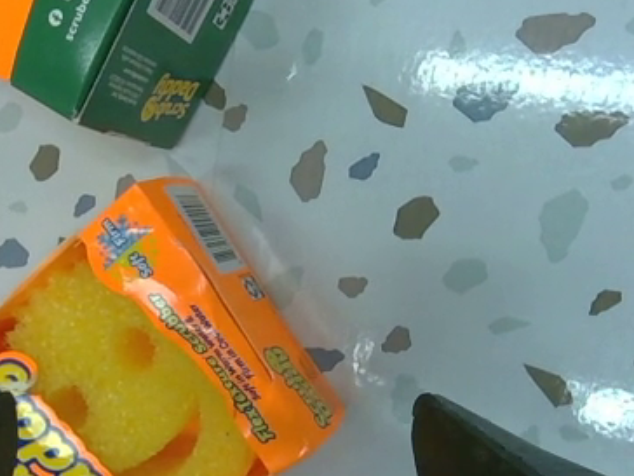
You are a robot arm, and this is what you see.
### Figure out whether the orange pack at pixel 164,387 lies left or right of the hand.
left

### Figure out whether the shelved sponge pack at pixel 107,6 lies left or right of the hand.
left

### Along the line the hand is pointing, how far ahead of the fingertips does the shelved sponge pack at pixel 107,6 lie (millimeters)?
95 millimeters

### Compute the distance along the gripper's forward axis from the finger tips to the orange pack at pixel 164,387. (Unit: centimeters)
4.9 centimeters

